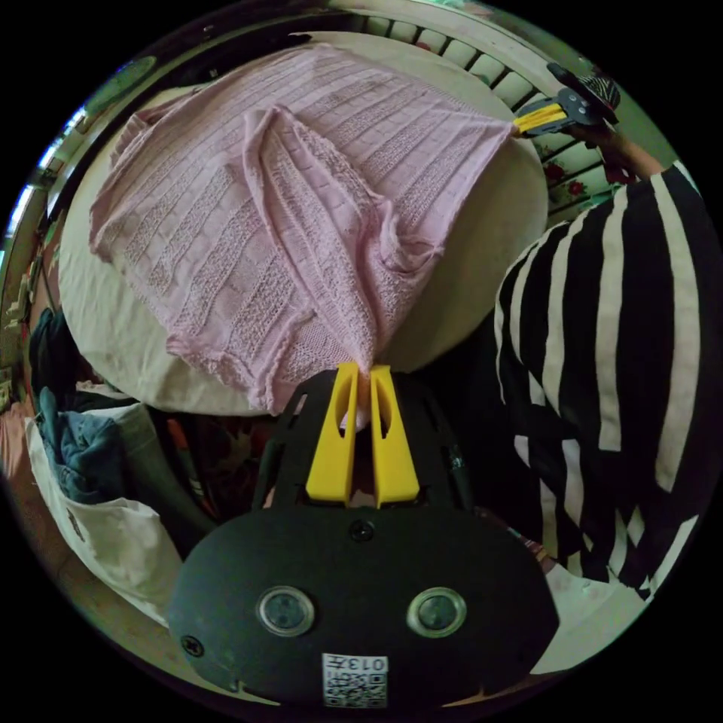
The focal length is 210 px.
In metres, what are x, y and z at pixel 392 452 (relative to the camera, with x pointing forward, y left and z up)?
(0.074, -0.010, -0.032)

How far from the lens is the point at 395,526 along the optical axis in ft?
0.15

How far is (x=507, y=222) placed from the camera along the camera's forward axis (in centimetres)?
22.2

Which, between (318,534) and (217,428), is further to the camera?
(217,428)

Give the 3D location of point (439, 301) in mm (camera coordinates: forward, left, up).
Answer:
(224, -83, 72)

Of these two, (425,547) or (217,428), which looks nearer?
(425,547)

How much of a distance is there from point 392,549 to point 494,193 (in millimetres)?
384

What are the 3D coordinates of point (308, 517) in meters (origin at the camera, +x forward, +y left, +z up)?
(0.047, 0.016, -0.041)

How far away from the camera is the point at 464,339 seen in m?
0.24

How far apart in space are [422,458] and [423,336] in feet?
0.57

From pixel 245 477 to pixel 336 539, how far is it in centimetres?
32.1

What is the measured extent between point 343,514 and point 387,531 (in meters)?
0.01

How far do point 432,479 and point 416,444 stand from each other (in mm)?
15

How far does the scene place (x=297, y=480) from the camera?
0.206 feet

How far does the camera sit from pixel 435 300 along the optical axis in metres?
0.22

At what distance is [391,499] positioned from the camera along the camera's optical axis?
0.198 feet

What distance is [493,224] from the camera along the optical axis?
219 mm

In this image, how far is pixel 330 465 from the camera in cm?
6.8

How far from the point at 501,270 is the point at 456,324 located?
10.9cm

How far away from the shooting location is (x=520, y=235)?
0.749ft
